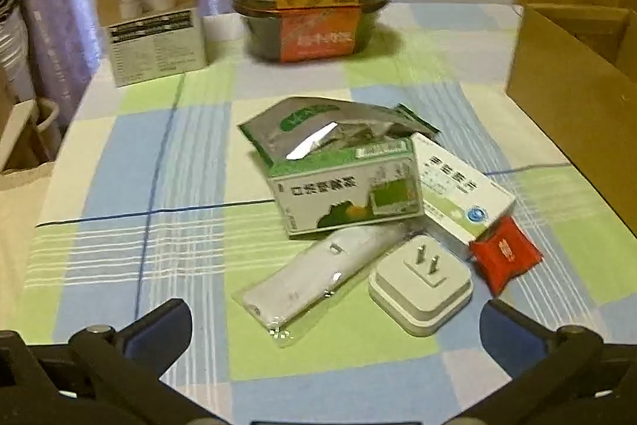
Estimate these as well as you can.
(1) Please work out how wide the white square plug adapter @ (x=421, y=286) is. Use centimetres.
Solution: 6.5 cm
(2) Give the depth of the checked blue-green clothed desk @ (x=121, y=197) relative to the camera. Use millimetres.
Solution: 398 mm
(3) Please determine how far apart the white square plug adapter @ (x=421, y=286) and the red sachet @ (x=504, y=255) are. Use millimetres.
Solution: 79 mm
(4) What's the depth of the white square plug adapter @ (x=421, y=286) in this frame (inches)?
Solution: 11.9 in
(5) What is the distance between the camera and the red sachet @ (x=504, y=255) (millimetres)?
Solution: 330 mm
